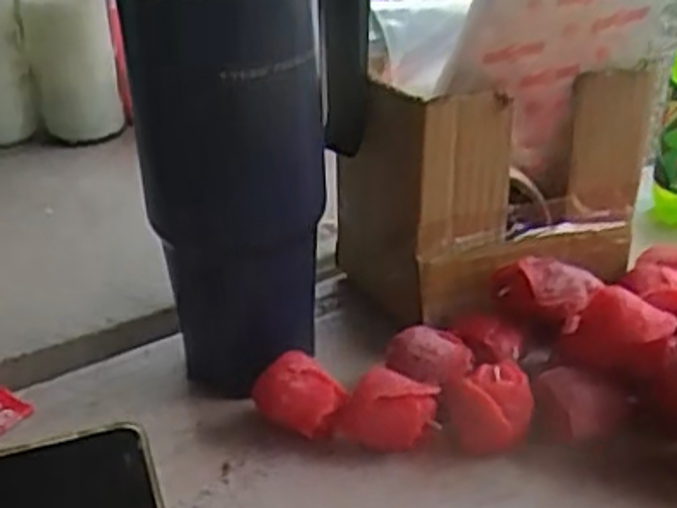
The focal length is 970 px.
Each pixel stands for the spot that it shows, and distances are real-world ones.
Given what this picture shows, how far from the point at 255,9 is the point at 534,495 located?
24.7cm

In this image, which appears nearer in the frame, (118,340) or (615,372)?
(615,372)

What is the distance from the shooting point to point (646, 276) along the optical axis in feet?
1.78

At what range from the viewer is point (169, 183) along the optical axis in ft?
1.56

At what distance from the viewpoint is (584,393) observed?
0.45 meters

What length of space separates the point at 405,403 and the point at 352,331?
0.12m

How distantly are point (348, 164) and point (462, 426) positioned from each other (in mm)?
169

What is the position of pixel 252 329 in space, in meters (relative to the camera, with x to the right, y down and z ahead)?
(-0.045, 0.040, 0.508)

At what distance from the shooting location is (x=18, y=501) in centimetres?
42.0

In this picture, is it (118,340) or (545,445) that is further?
(118,340)

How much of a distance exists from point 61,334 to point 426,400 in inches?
8.69

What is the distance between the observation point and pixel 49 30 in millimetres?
708

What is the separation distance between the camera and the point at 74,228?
0.65 metres

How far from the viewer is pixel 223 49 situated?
46.7 cm

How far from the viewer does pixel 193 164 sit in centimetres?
46.4

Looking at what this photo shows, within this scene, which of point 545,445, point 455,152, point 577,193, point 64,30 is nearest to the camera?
point 545,445

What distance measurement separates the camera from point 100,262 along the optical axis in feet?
2.01

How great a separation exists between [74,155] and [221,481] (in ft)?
1.25

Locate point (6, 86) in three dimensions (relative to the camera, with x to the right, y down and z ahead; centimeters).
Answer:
(-24.6, -12.3, 71.9)

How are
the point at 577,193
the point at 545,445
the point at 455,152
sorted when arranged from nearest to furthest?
the point at 545,445 < the point at 455,152 < the point at 577,193

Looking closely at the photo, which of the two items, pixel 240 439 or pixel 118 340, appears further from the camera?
pixel 118 340

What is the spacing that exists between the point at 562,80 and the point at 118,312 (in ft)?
0.92

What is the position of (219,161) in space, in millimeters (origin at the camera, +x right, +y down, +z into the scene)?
(-56, -44, 460)
